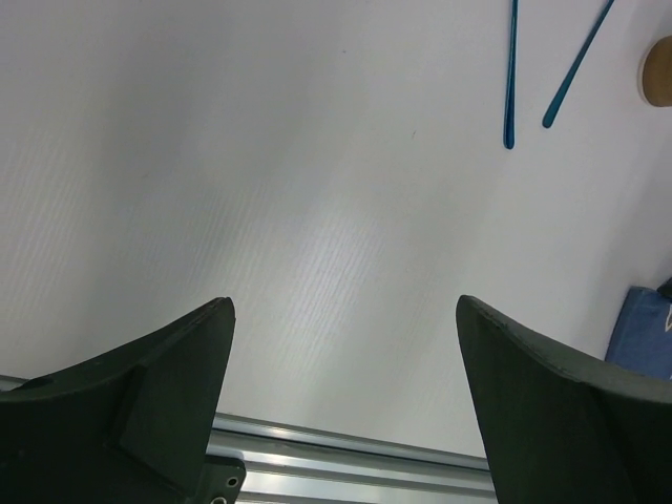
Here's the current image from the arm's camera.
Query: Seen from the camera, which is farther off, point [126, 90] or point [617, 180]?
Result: point [617, 180]
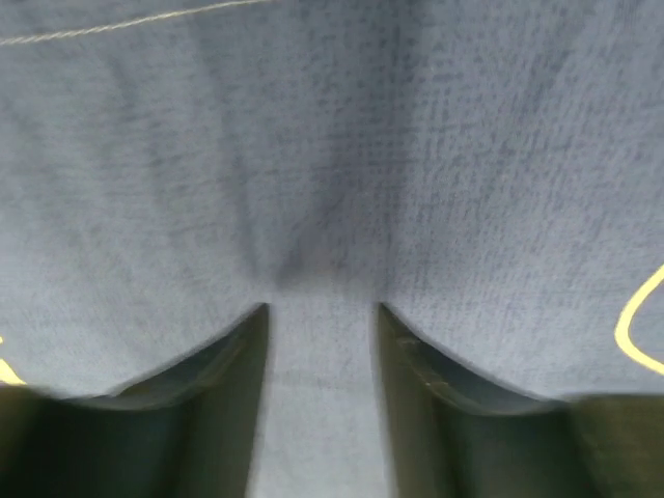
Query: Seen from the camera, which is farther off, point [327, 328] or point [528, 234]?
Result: point [327, 328]
